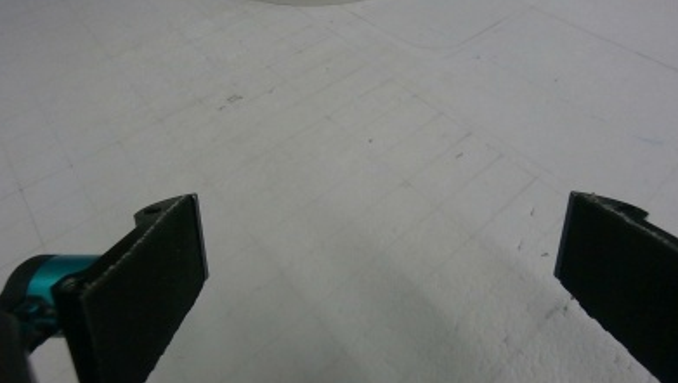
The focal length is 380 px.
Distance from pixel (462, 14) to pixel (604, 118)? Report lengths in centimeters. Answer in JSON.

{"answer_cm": 12.0}

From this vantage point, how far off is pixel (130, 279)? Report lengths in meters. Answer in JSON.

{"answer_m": 0.065}

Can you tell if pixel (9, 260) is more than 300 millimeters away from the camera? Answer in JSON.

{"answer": false}

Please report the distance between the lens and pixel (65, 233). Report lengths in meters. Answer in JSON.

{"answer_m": 0.164}

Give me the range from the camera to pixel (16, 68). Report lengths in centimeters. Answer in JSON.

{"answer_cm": 24.0}

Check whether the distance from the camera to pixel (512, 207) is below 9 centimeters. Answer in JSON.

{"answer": false}

